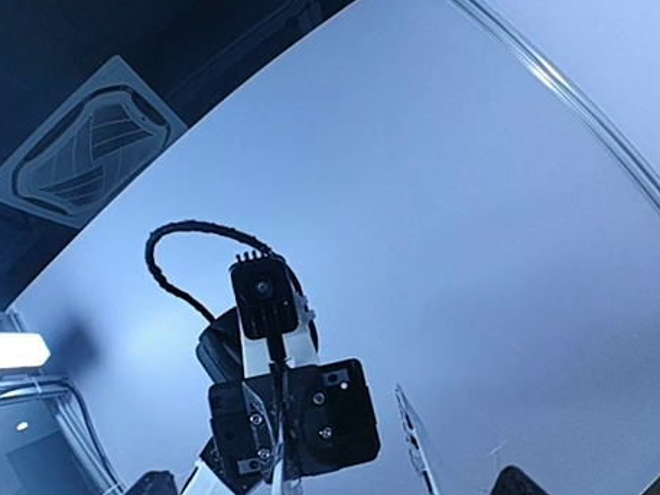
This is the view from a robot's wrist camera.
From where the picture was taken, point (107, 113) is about 215 centimeters away.
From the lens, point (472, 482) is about 66 centimeters away.
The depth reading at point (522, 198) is 72 centimeters.
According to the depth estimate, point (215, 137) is 79 centimeters from the camera.
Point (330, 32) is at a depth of 80 centimeters.
